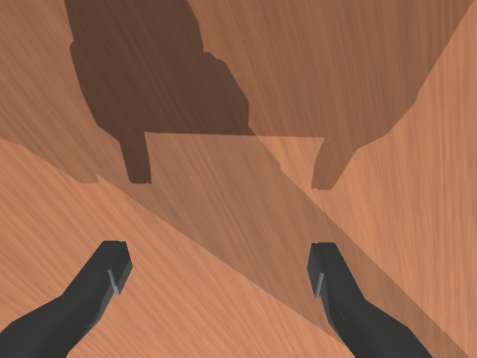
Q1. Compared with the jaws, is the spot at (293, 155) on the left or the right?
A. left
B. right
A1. B.

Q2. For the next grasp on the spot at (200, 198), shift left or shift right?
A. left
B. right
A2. A.

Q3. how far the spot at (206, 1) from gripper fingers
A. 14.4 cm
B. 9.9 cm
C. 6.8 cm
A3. B.

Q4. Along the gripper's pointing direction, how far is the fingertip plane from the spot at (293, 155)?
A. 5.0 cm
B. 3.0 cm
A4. B.

